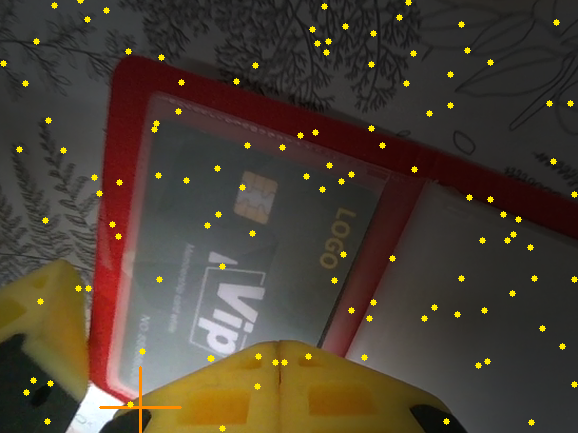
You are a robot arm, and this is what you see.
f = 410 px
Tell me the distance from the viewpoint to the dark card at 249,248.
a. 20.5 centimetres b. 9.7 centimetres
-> b. 9.7 centimetres
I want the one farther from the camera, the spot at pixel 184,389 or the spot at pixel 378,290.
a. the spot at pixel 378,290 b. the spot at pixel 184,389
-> a. the spot at pixel 378,290
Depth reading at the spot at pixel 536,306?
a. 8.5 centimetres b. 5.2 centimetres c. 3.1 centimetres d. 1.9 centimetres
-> a. 8.5 centimetres
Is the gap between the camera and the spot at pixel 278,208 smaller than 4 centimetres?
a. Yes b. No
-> b. No
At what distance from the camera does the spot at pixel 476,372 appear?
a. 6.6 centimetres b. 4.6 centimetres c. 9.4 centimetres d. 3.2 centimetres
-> c. 9.4 centimetres
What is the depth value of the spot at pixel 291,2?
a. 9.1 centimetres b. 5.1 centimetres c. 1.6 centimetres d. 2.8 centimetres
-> a. 9.1 centimetres
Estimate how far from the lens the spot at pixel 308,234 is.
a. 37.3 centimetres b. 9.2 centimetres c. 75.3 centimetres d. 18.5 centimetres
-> b. 9.2 centimetres
